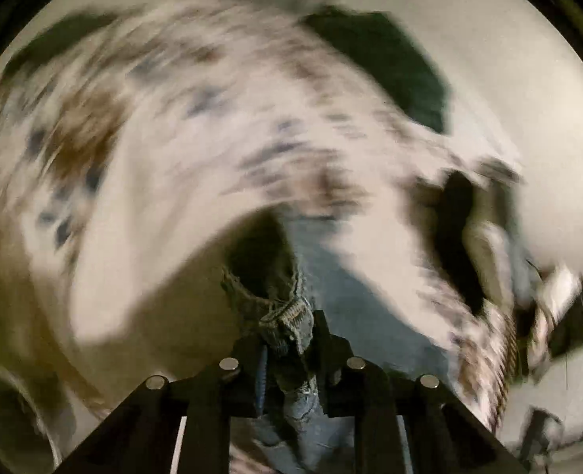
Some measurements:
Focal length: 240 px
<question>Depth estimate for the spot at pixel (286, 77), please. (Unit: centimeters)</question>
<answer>47.1</answer>
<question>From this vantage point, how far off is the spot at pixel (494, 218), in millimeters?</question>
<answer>337</answer>
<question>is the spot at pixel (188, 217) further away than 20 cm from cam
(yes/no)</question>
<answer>yes</answer>
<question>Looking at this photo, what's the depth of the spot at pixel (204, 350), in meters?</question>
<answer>0.190</answer>
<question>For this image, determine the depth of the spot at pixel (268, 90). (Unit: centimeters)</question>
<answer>40.1</answer>
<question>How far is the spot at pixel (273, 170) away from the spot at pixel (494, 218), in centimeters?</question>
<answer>41.0</answer>
